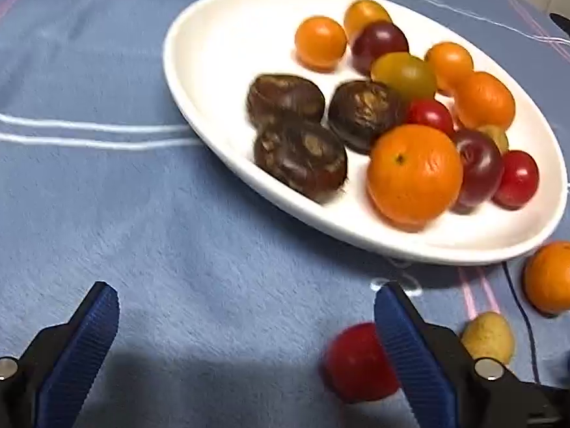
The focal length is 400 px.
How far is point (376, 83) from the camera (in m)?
0.205
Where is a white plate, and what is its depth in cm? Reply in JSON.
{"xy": [235, 37], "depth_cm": 25.2}
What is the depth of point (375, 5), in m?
0.268
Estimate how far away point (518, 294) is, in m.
0.165
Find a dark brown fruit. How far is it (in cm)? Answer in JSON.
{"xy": [303, 154], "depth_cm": 16.3}
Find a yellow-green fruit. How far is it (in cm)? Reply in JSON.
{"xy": [487, 333], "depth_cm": 13.0}
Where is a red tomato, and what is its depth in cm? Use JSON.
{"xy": [357, 372], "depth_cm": 11.6}
